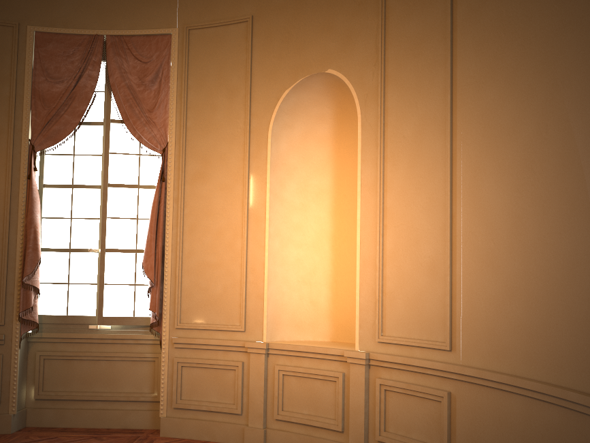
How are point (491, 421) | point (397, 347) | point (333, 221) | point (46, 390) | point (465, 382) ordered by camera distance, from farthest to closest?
point (46, 390), point (333, 221), point (397, 347), point (465, 382), point (491, 421)

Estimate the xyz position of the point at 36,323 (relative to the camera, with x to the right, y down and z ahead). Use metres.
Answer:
(-2.39, 0.94, 5.59)

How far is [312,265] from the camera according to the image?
5375mm

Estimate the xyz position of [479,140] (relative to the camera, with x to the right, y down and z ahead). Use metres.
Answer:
(1.14, -0.50, 3.74)

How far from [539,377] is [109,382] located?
160 inches

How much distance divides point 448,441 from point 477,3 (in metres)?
2.78

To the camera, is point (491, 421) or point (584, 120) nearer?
point (584, 120)

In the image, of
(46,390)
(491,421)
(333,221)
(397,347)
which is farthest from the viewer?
(46,390)

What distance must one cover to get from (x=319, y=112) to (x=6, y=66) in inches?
116

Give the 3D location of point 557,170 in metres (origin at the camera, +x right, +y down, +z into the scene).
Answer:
(1.34, -0.26, 3.08)

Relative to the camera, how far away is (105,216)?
18.9 feet

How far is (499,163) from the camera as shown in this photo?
3.56 meters

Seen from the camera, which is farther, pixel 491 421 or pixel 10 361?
pixel 10 361

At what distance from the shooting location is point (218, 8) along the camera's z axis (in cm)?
569

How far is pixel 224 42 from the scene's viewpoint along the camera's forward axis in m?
5.62

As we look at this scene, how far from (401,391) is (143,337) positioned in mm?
2680

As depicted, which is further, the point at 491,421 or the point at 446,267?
the point at 446,267

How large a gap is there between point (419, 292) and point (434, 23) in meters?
1.85

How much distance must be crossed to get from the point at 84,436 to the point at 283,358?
6.44 ft

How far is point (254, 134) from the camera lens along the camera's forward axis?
5.39 m

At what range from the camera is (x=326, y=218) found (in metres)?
5.40

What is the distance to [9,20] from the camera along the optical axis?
5.80 metres

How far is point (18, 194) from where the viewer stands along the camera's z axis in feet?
18.6
